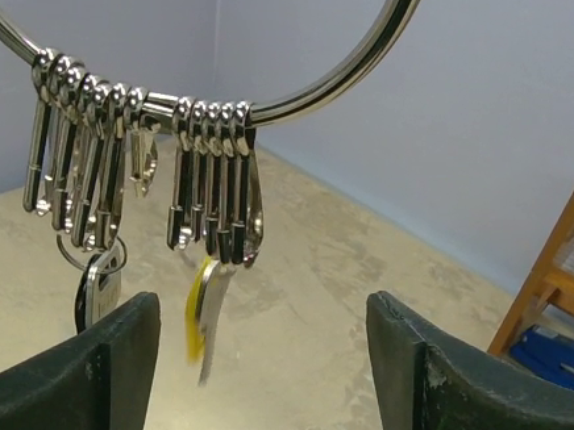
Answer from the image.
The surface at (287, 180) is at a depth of 32.3 inches.
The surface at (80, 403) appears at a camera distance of 3.3 inches.
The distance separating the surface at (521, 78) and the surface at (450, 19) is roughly 4.4 inches.
